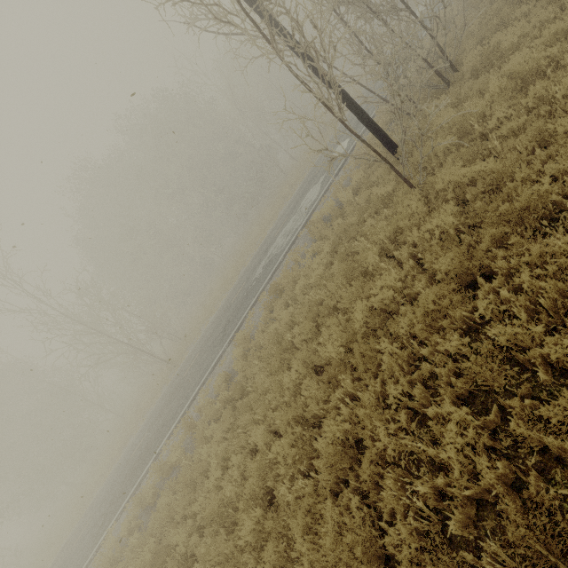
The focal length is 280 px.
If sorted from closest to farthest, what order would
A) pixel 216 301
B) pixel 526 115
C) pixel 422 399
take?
pixel 422 399, pixel 526 115, pixel 216 301

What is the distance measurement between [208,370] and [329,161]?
35.5 feet

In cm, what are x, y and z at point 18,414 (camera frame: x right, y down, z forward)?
(-2265, 1116, 2420)

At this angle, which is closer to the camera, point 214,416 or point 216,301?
point 214,416

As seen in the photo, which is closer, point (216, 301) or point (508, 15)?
point (508, 15)

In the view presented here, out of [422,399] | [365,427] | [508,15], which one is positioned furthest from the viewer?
[508,15]

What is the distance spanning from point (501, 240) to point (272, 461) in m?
5.83

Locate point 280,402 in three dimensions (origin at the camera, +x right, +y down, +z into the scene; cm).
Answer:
(-8, 291, 698)

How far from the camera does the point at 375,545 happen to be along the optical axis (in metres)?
3.46

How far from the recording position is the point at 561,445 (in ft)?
8.78

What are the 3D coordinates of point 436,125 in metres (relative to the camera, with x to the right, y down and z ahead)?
(4.38, -4.55, 8.16)

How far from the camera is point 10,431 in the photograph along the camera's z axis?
1006 inches

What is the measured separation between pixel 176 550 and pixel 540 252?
9.32m

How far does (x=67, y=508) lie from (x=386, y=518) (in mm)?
33696

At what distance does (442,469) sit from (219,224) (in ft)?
113

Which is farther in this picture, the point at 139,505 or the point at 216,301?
the point at 216,301

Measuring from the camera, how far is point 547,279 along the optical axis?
11.0 ft

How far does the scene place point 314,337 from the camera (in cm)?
754

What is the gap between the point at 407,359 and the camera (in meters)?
4.74

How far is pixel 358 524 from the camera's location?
12.2 feet

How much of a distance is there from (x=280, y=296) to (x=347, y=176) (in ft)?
23.0

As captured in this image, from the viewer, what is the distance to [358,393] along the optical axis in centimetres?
483

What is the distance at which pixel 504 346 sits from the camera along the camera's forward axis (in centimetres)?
351
